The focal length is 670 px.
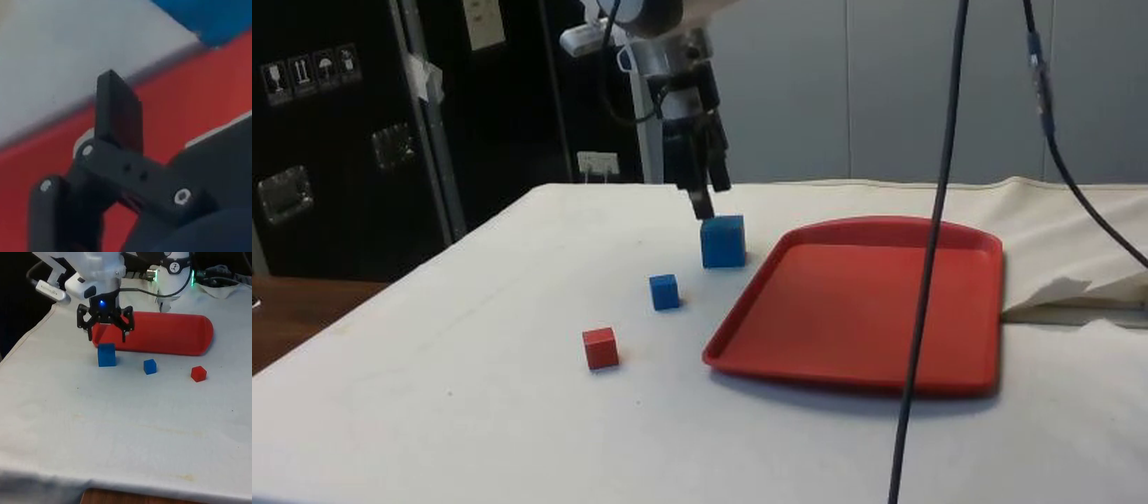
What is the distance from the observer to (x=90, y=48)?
13.40 inches

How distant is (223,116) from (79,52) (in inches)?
3.88

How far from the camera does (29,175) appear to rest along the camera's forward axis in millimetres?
410

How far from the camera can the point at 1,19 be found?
0.32 metres

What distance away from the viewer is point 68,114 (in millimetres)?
374

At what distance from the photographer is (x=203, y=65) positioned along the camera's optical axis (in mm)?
354

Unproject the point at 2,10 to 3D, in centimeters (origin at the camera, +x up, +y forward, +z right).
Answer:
(5.5, 31.7, -5.8)

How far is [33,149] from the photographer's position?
39.0 cm

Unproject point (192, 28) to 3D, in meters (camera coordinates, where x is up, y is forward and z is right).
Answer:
(0.040, 0.272, 0.027)

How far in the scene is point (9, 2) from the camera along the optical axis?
0.31 m

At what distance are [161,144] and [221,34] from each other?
136mm

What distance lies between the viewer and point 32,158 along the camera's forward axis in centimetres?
39.7

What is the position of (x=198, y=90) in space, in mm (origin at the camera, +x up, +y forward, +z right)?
(20, 370, 40)

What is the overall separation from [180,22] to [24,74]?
0.11m

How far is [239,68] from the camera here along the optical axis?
360mm
